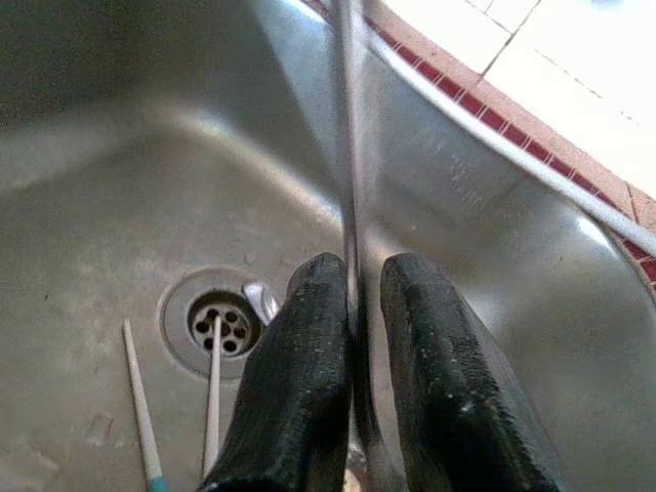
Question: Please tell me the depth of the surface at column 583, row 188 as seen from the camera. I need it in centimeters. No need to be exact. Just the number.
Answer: 27

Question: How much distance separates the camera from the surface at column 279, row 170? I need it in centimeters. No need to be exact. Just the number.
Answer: 36

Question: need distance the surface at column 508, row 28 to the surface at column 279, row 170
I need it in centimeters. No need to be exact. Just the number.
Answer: 22

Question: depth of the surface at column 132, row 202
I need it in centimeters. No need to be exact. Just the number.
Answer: 30

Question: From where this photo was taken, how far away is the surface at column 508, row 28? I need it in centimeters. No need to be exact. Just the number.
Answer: 32

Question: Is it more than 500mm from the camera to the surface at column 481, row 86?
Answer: No.

